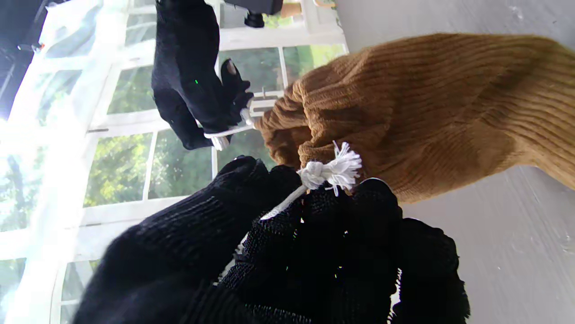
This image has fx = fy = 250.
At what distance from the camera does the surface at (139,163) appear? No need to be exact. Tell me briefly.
It's about 619 millimetres away.

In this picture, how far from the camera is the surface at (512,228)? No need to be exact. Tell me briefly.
Roughly 220 millimetres.

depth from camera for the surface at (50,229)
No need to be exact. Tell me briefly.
That's 575 millimetres.

